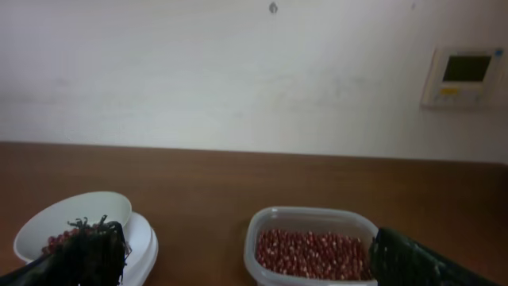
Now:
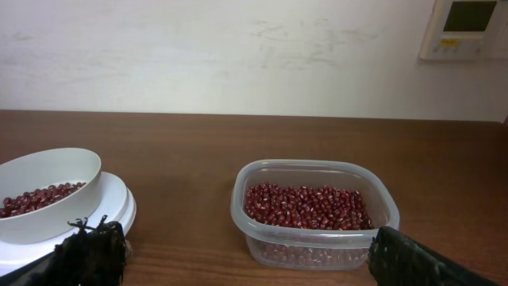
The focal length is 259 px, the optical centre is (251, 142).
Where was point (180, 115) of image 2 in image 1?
[197, 152]
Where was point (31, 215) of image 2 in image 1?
hidden
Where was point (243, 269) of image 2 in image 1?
out of view
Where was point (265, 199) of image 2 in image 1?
[274, 244]
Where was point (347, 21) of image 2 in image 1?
[352, 71]
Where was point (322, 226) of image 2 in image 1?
[326, 273]
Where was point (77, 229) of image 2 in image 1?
hidden
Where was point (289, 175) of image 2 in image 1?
[296, 221]
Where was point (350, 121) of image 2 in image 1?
[357, 161]
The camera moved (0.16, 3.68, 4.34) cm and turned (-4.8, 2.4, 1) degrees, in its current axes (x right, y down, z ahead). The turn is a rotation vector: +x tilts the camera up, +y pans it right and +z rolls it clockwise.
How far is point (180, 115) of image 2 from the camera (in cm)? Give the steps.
In image 1: (197, 152)
Lens distortion: small
Without the rotation = (197, 152) rotated by (4.8, -2.4, -1) degrees = (186, 131)
Shift in y = 131 − 115 = 16 px
Pixels from centre = 131 − 142 = -11 px
Depth = (focal length × move down − pixels from centre × move ahead) / shift = (259 × 3.68 − (-11) × 4.34) / 16 = (953.12 − (-47.74)) / 16 = 1000.86 / 16 = 62.6 cm
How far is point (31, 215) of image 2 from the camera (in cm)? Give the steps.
In image 1: hidden, so can't triangulate
Depth by eye ≈ 22.2 cm
